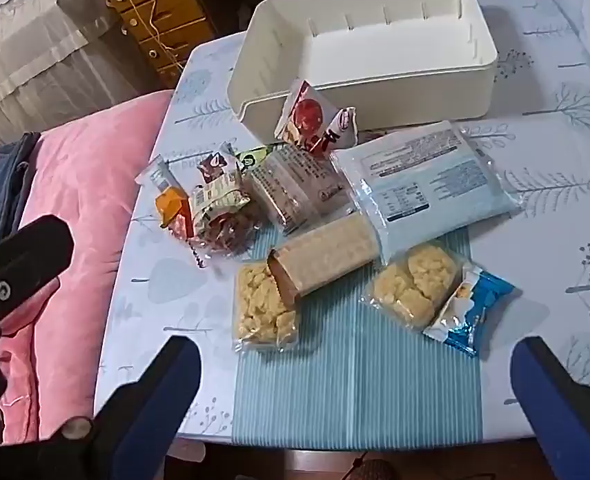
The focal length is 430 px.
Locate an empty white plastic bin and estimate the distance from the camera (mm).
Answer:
(365, 59), 553 mm

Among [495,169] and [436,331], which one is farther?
[495,169]

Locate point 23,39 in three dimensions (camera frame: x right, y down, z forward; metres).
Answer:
(-1.132, -0.771, 1.310)

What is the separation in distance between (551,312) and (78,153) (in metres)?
1.026

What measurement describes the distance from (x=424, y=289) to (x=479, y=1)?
1.650 feet

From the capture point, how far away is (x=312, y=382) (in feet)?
1.218

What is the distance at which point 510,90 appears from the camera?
449mm

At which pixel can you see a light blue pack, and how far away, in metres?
(424, 179), 0.385 metres

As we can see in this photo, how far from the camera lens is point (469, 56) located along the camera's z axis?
1.619 feet

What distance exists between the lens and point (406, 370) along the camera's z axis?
0.347m

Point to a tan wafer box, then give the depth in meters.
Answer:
(323, 259), 0.391 meters

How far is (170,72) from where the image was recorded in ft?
5.211

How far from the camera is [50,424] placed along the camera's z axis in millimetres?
607

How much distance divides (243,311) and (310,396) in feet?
0.330

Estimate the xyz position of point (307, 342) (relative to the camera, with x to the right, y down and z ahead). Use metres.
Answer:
(0.010, 0.097, 0.391)

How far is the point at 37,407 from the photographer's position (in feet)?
2.077

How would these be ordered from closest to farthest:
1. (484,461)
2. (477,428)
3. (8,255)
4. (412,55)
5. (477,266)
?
(8,255)
(477,428)
(477,266)
(412,55)
(484,461)

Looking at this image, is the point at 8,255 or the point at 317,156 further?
the point at 317,156

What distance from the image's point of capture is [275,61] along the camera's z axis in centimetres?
60.0

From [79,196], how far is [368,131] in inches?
27.60
